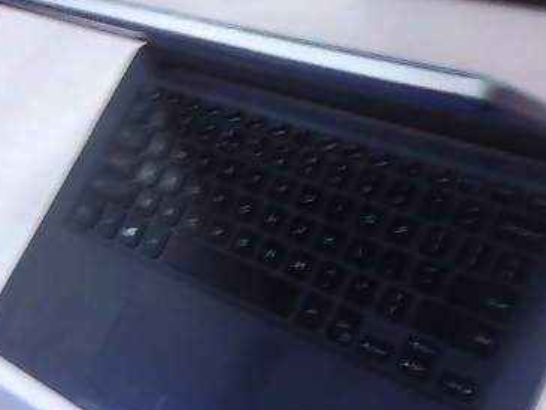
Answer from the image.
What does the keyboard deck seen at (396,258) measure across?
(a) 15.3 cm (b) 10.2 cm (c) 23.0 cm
b

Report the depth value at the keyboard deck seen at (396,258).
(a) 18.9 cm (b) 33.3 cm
b

